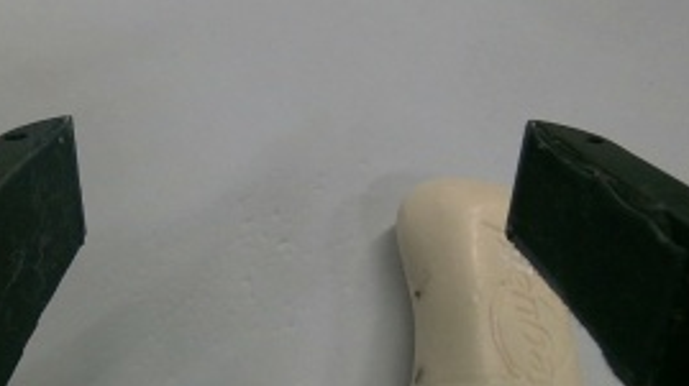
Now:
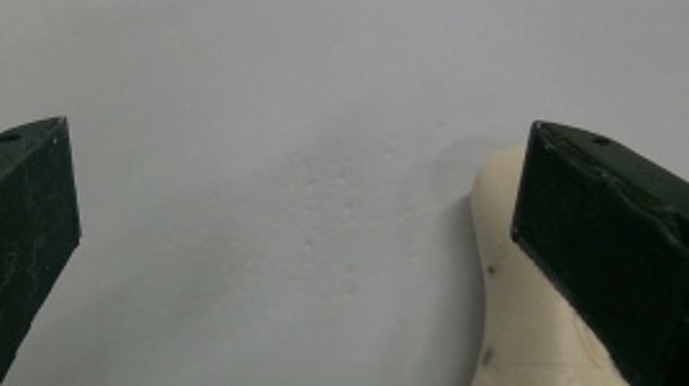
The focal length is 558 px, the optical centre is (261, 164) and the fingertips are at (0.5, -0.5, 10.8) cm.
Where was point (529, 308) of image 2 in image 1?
[453, 326]
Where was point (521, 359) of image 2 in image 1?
[448, 375]
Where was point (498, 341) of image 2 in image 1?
[427, 360]
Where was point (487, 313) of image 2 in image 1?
[417, 334]
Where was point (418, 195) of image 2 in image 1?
[348, 229]
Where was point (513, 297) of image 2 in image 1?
[439, 318]
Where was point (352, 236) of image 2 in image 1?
[288, 270]
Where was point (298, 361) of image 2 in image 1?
out of view
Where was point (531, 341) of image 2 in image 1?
[457, 357]
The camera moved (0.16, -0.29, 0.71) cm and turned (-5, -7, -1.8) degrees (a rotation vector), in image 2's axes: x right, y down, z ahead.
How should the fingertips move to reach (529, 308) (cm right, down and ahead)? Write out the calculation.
In image 1: (453, 326)
Lens distortion: small
With the camera's turn undone = (453, 326) rotated by (5, 7, 1.8) degrees = (523, 288)
Disparity in y = 288 - 308 = -20 px
Pixels from centre = 288 - 164 = 124 px
Depth = (focal length * move down - pixels from centre * move ahead) / disparity = (558 * (-0.29) - 124 * 0.71) / (-20) = (-161.82 - 88.04) / (-20) = -249.86 / (-20) = 12.5 cm
Right of the camera = (x - centre x) * depth / focal length = (529 - 261) * 12.5 / 558 = 6.0 cm
Down from the camera = (y - centre y) * depth / focal length = (308 - 164) * 12.5 / 558 = 3.2 cm
From the fingertips = (right, down, depth) - fingertips = (6.0, 3.2, 12.5) - (0.5, -0.5, 10.8) = (5.5, 3.7, 1.7) cm
Between the fingers? no
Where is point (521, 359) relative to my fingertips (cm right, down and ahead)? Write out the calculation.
In image 1: (448, 375)
Lens distortion: small
With the camera's turn undone = (448, 375) rotated by (5, 7, 1.8) degrees = (514, 337)
Disparity in y = 337 - 359 = -22 px
Pixels from centre = 337 - 164 = 173 px
Depth = (focal length * move down - pixels from centre * move ahead) / disparity = (558 * (-0.29) - 173 * 0.71) / (-22) = (-161.82 - 122.83) / (-22) = -284.65 / (-22) = 12.9 cm
Right of the camera = (x - centre x) * depth / focal length = (521 - 261) * 12.9 / 558 = 6.0 cm
Down from the camera = (y - centre y) * depth / focal length = (359 - 164) * 12.9 / 558 = 4.5 cm
From the fingertips = (right, down, depth) - fingertips = (6.0, 4.5, 12.9) - (0.5, -0.5, 10.8) = (5.5, 5.0, 2.1) cm
Between the fingers? no
